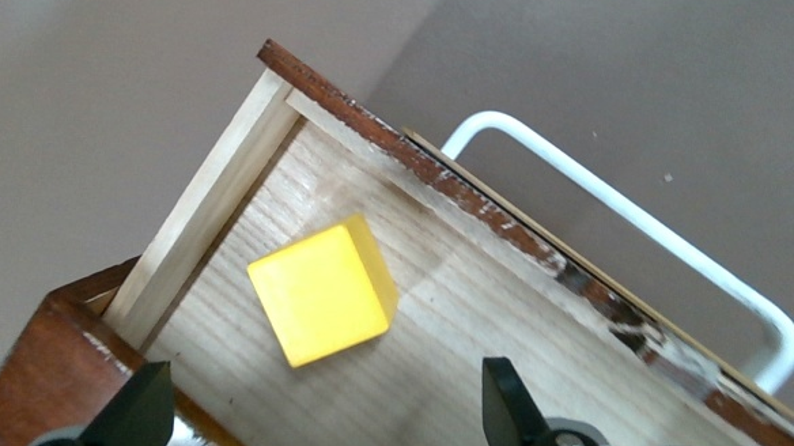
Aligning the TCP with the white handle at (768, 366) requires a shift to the right.
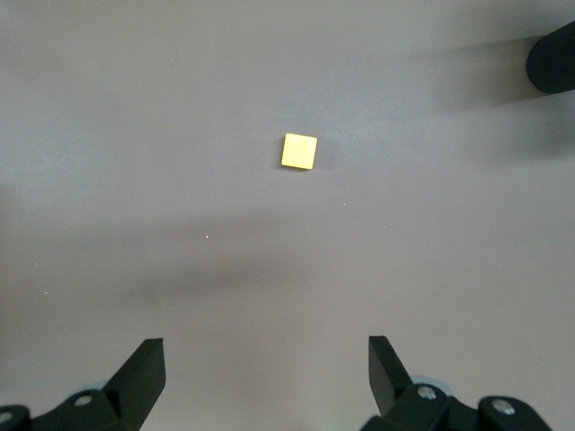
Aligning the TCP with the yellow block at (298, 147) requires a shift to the right.
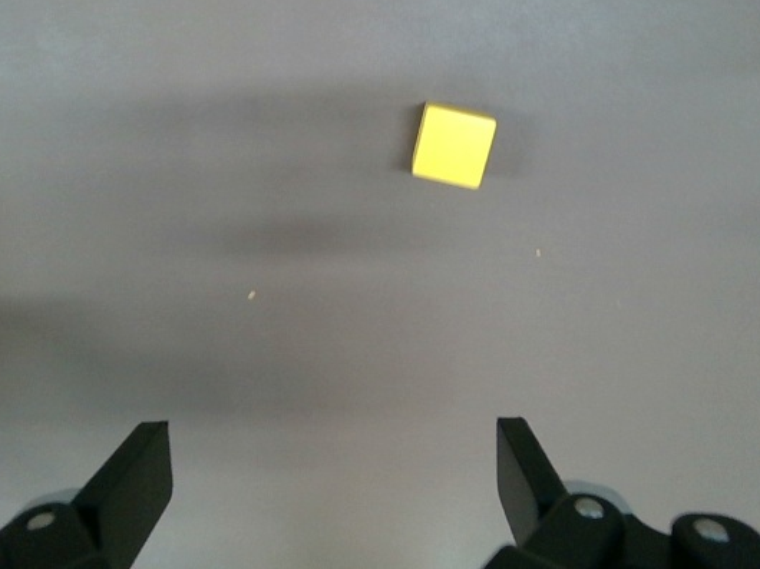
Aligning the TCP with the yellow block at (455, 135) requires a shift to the right.
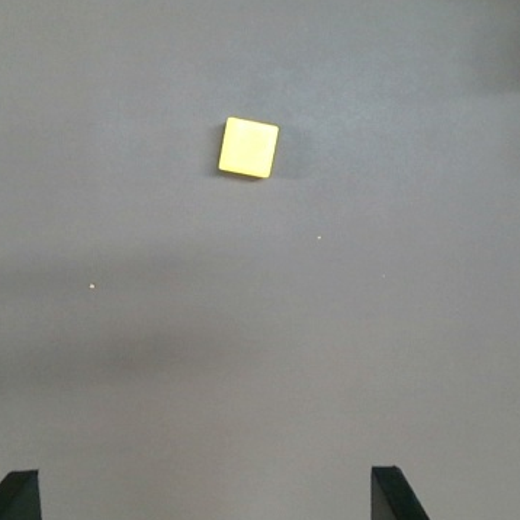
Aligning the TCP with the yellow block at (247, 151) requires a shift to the right.
